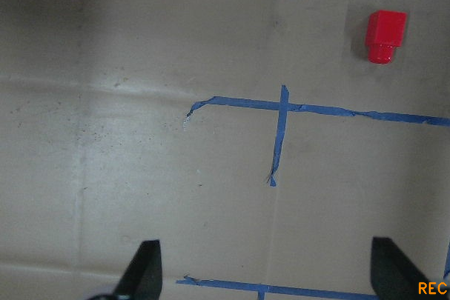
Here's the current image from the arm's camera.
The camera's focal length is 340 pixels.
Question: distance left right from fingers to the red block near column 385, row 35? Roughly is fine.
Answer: About 151 mm right.

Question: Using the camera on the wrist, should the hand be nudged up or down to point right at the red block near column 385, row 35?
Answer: In the picture, up.

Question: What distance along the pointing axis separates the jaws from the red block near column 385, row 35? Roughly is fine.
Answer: Estimated 240 mm.

